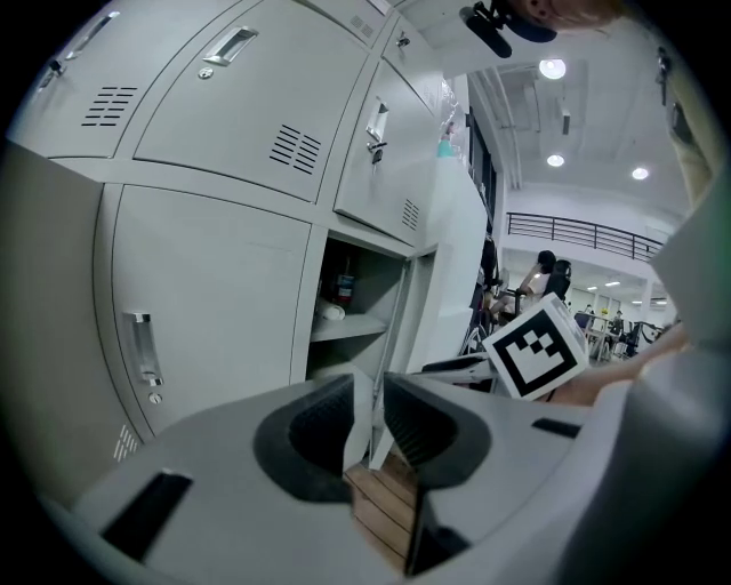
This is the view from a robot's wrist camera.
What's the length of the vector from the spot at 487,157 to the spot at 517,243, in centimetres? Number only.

264.3

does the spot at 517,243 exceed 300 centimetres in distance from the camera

Yes.

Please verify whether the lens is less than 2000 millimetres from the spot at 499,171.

No.

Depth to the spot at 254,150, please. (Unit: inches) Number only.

6.5

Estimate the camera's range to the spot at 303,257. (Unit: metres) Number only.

0.254

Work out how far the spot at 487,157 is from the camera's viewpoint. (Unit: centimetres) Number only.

315.2

